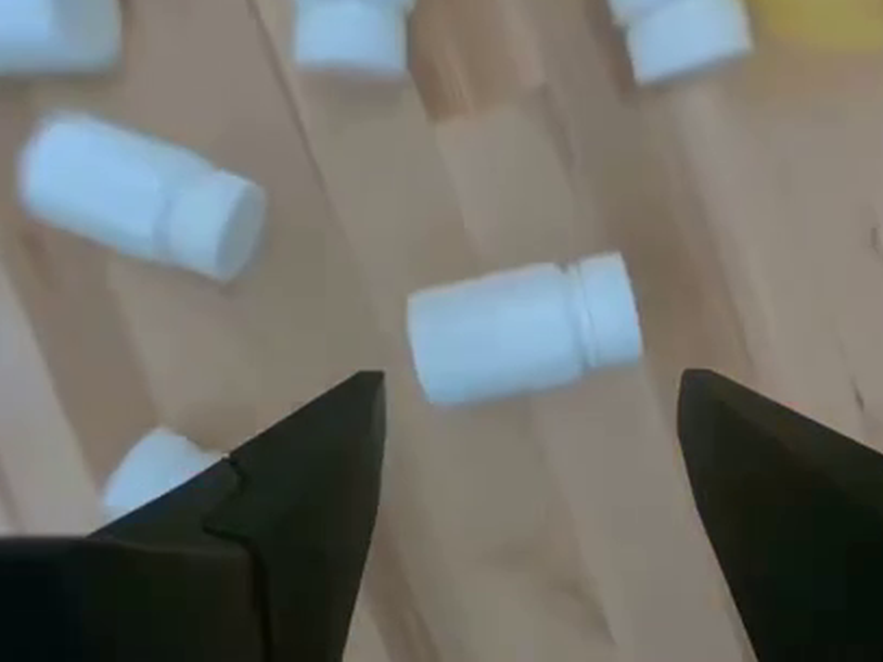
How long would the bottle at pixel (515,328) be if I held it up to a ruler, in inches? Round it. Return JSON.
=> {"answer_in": 3}
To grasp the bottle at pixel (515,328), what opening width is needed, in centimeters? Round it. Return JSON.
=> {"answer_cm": 4}
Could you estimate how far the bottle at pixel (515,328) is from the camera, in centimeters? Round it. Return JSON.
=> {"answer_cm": 21}
